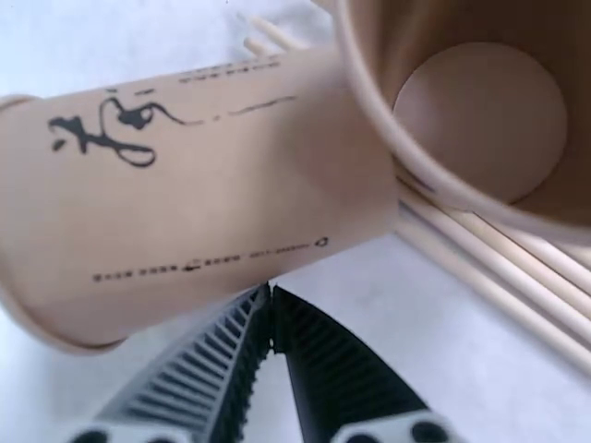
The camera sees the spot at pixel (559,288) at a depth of 0.125 meters.
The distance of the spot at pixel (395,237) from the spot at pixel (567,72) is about 0.071 meters.
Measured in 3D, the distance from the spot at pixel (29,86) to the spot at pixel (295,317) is 0.141 meters.
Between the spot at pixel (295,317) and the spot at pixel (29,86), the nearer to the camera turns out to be the spot at pixel (295,317).
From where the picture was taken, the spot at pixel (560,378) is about 0.128 meters away.
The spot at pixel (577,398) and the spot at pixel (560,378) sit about 0.008 meters from each other.
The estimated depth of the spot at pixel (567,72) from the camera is 0.126 meters.
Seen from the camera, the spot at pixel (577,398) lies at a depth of 0.127 meters.
